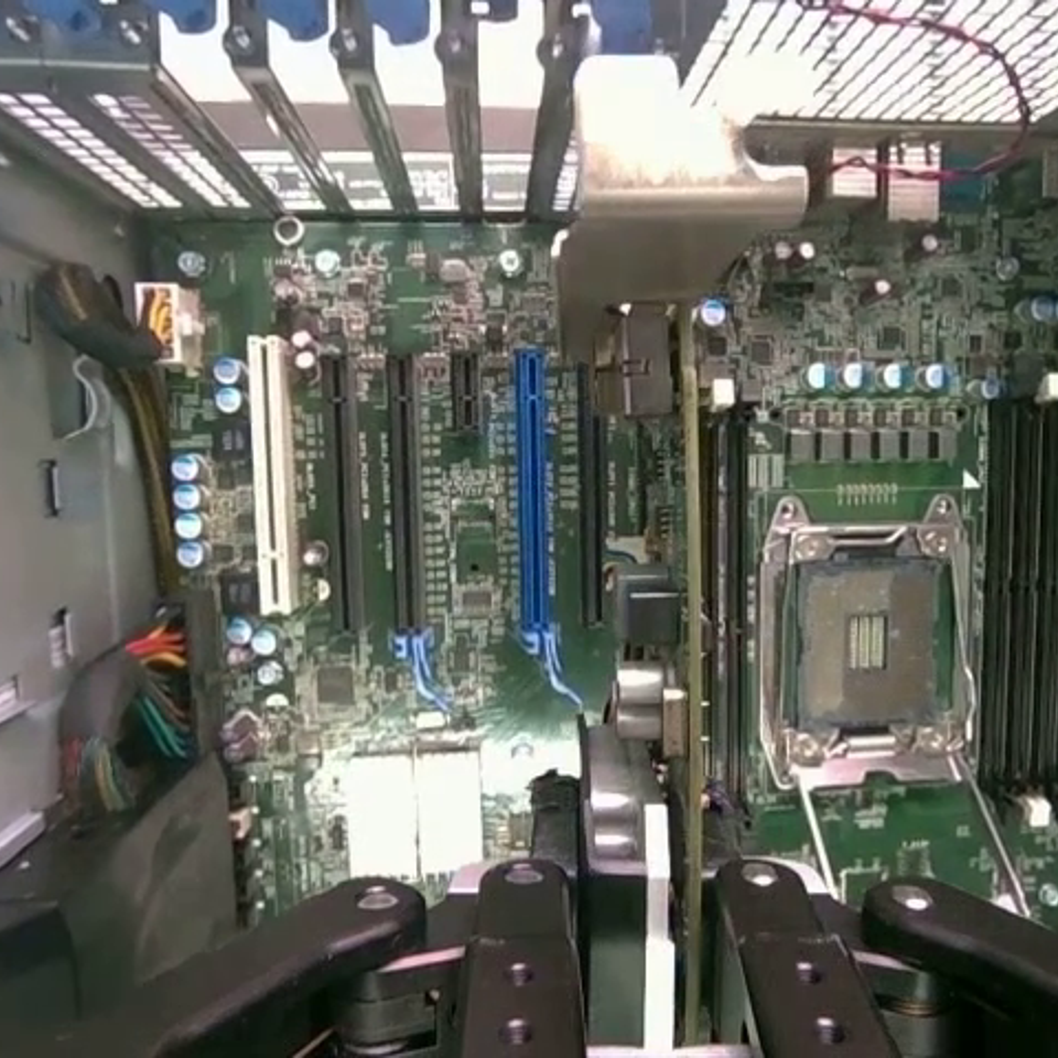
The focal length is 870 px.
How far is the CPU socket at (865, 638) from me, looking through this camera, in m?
Maybe 0.303 m.
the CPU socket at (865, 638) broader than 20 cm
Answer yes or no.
no
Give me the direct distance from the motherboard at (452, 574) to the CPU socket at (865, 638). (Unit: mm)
Straight line: 144 mm.
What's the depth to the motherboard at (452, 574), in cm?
28.7 cm, roughly.
